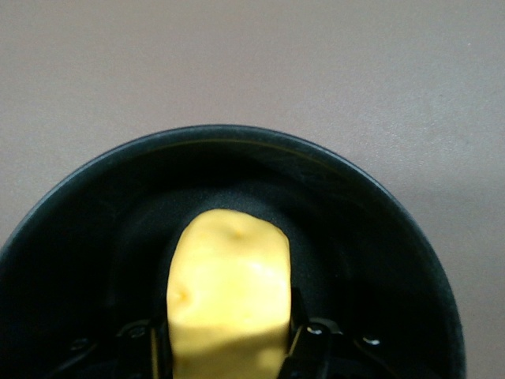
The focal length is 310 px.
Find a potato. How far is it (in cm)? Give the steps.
Pixel: (230, 293)
Edge pixels: (166, 294), (290, 294)
Size in the image = 290 - 166 = 124 px
Physical size ≈ 5.0 cm
Distance from the camera = focal length * physical size / size in the image = 310 * 5.0 / 124 = 12.5 cm
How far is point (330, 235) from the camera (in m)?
0.184
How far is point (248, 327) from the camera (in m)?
0.118
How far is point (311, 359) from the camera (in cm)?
9.2
